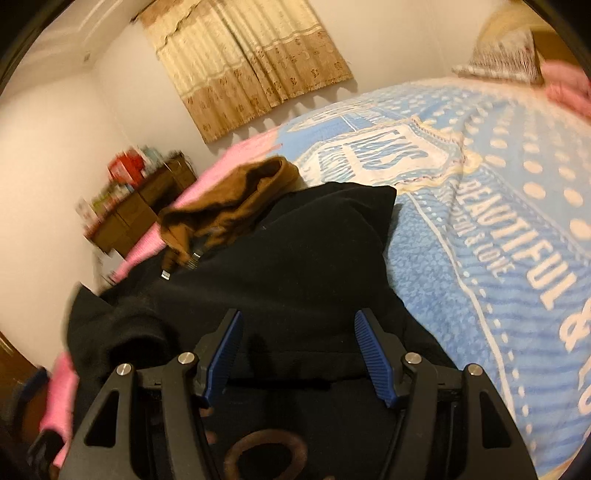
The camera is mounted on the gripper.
the camera and the spot at (334, 213) more than 30 cm apart?
A: No B: Yes
A
The spot at (374, 113) — depth?
A: 51.1 cm B: 206.8 cm C: 102.8 cm D: 416.0 cm
A
How far is the spot at (244, 155) from the spot at (304, 369)?
A: 54.9 cm B: 82.7 cm C: 187.8 cm D: 124.6 cm
B
Determine whether the spot at (360, 412) or the spot at (253, 117) is closer to the camera.
A: the spot at (360, 412) B: the spot at (253, 117)
A
